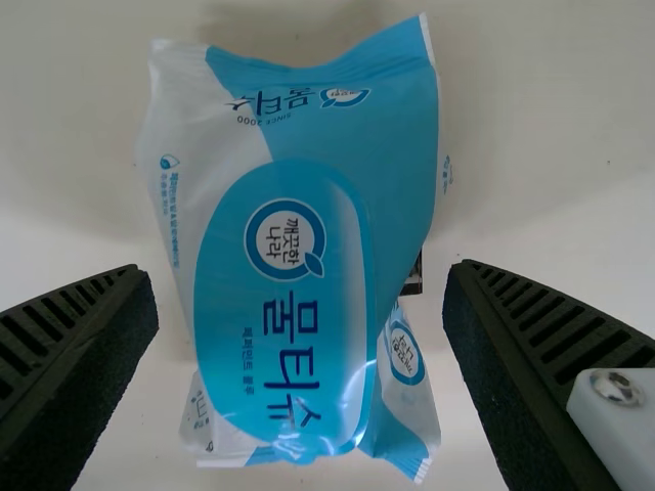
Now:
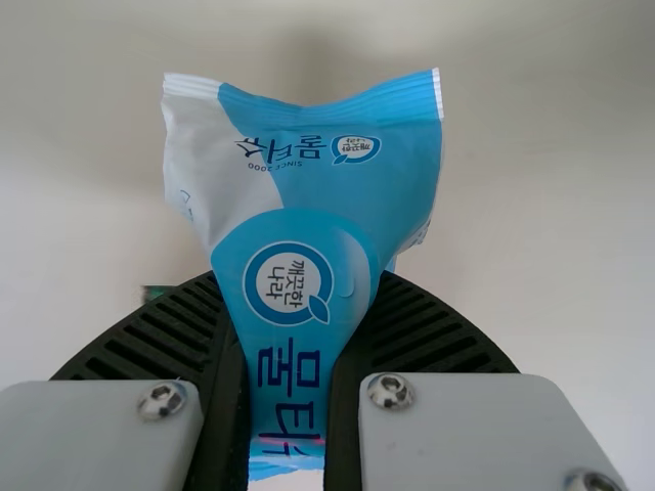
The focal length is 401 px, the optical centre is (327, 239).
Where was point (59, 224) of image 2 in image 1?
[123, 85]
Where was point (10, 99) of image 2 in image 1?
out of view
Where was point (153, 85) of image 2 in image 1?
out of view
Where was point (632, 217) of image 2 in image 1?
out of view
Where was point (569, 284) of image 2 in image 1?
out of view
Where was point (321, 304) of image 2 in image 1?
moved
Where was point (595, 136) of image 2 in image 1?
out of view
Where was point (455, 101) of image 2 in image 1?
out of view
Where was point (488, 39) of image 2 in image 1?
out of view
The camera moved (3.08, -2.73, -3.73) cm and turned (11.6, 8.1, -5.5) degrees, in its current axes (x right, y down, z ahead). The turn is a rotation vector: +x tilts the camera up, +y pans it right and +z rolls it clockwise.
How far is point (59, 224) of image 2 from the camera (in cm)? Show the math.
Match in image 1: (123, 85)
Lens distortion: small
Without the rotation = (123, 85) rotated by (-11.6, -8.1, 5.5) degrees = (74, 142)
Shift in y = 142 - 224 = -82 px
Pixels from centre = 142 - 239 = -97 px
Depth = (focal length * move down - pixels from centre * move ahead) / shift = (401 * (-2.73) - (-97) * (-3.73)) / (-82) = (-1094.73 - 361.81) / (-82) = -1456.54 / (-82) = 17.8 cm
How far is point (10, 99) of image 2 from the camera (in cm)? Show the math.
Match in image 1: out of view, so can't triangulate
Depth ≈ 16.6 cm
